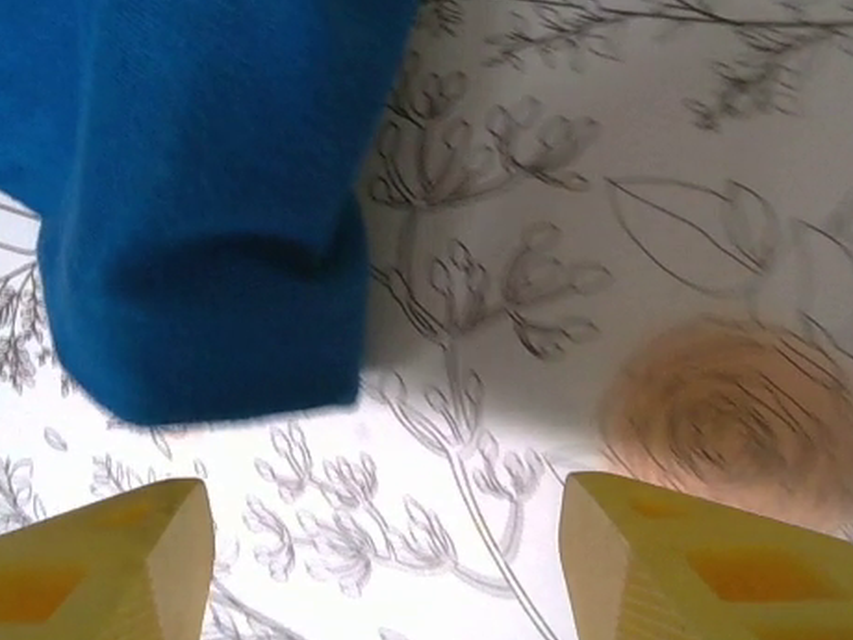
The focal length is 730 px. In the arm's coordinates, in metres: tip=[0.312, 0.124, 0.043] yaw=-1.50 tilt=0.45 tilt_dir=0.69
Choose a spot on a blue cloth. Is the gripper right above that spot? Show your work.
Blue cloth: pixel (132, 0)
Going straight down, the gripper lands at: (433, 429)
Offset right in the picture ≈ -0.026 m
Offset up in the picture ≈ 0.064 m
Picture right, in the arm's axes = (cos(yaw), sin(yaw)) = (cos(-1.50), sin(-1.50)) = (0.071, -0.997)
Picture up, in the arm's axes = (-sin(yaw), cos(yaw)) = (0.997, 0.071)
Move = offset right × picture right + offset up × picture up = -0.026 × (0.071, -0.997) + 0.064 × (0.997, 0.071) = (0.062, 0.030) m
Goal = tip + move = (0.312, 0.124) + (0.062, 0.030) = (0.374, 0.154) m
Length of the move = √(0.062² + 0.030²) = 0.069 m
Lined up (within 0.02 m)? 0.069 ≥ 0.02, so no
